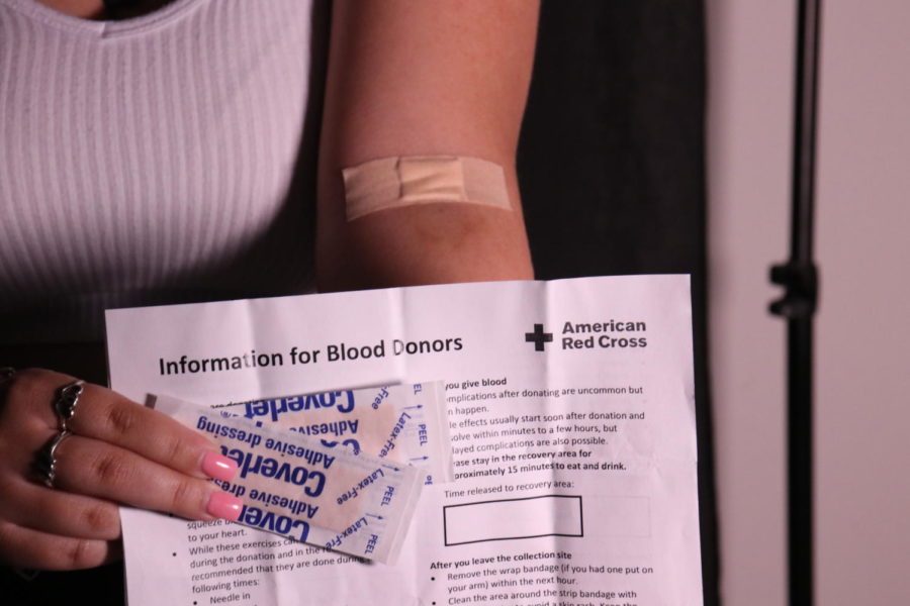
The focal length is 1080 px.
(1) What's the beige bandage seen at (x=423, y=182)'s width? (in cm) Answer in a sentence.
Solution: The real width of the beige bandage seen at (x=423, y=182) is roughly 2 cm.
(2) The sealed bandage wrapper seen at (x=309, y=485) or the beige bandage seen at (x=423, y=182), farther from camera? Answer in a sentence.
Solution: Given the sealed bandage wrapper seen at (x=309, y=485) and the beige bandage seen at (x=423, y=182), the farther one from the lens is the beige bandage.
(3) What is the length of the silver ring on finger seen at (x=50, y=459) at its widest or tallest, whichever is longer? (in cm) Answer in a sentence.
Solution: The overall length of the silver ring on finger seen at (x=50, y=459) works out to 2 cm.
(4) narrower than 1 cm, the sealed bandage wrapper seen at (x=309, y=485)? (yes/no)
Solution: No
(5) I'm wondering how far the silver ring on finger seen at (x=50, y=459) is from the beige bandage seen at (x=423, y=182). (in cm) Answer in a sentence.
Solution: The direct distance between the beige bandage seen at (x=423, y=182) and the silver ring on finger seen at (x=50, y=459) works out to 19 cm.
(6) What would a ruler say the beige bandage seen at (x=423, y=182) is, lengthwise? (in cm) Answer in a sentence.
Solution: At full length, the beige bandage seen at (x=423, y=182) measures close to 7 cm.
